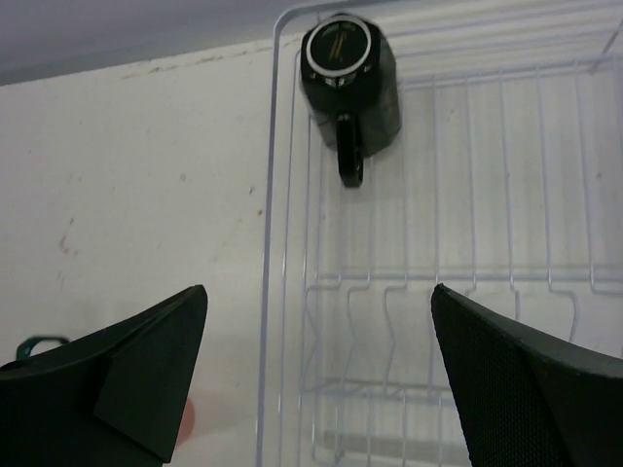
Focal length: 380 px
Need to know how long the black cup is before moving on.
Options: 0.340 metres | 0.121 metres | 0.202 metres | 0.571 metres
0.121 metres
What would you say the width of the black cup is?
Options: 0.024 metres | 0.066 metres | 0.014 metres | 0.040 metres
0.066 metres
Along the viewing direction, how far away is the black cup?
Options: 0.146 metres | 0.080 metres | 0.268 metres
0.268 metres
